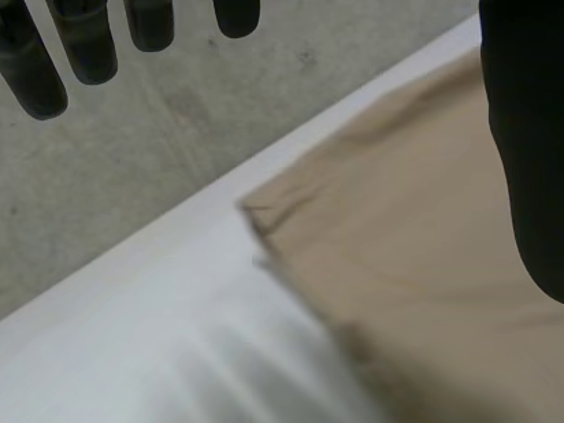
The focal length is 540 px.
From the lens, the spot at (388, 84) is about 75 cm away.
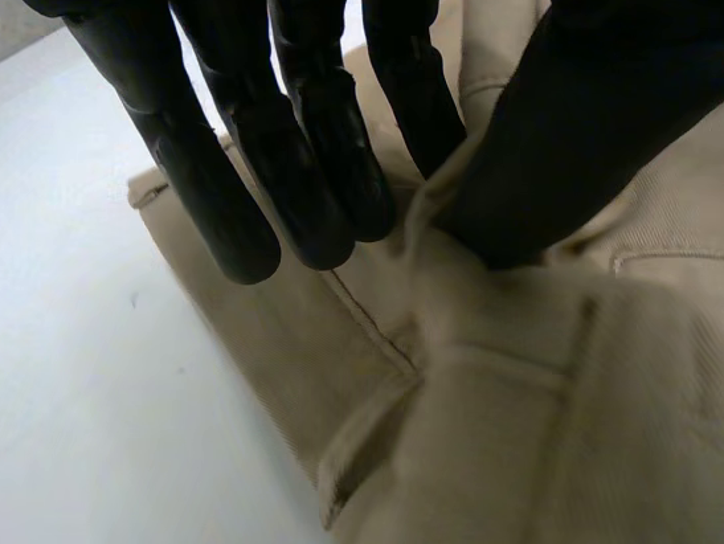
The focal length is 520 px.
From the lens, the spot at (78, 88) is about 52 cm away.
